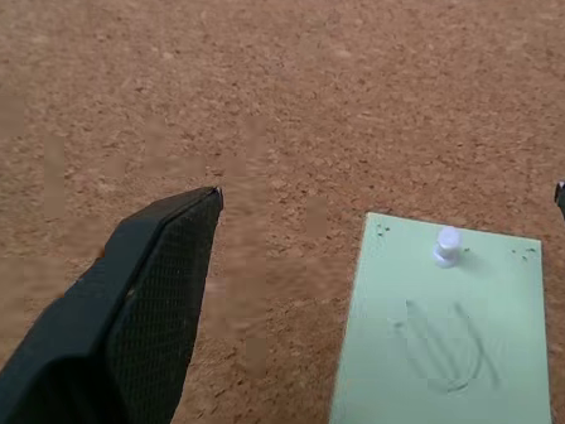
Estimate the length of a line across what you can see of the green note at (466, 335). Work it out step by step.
Real size ≈ 5.1 cm
Opposite edges: (344, 335), (545, 335)
Size in pixels = 545 - 344 = 201 px
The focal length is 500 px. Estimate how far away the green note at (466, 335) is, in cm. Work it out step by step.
Depth = focal length * real size / size in pixels = 500 * 5.1 / 201 = 12.7 cm
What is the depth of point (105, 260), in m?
0.07
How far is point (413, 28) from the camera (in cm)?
19.9
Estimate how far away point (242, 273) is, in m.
0.13
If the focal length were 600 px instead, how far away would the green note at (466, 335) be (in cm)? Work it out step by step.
Depth = focal length * real size / size in pixels = 600 * 5.1 / 201 = 15.2 cm
